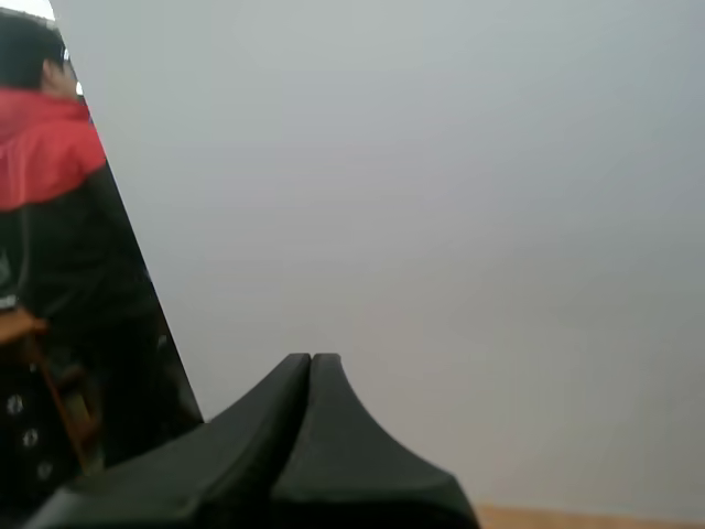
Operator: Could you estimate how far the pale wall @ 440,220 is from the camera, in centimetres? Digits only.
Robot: 43.9
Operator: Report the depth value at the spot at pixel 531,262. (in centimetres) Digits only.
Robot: 42.8
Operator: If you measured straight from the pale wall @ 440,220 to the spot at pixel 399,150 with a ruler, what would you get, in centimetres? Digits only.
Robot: 8.2
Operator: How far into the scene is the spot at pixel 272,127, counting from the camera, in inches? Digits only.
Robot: 17.8
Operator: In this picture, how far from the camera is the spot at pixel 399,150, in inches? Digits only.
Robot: 16.8
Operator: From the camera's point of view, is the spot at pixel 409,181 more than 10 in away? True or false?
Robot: True
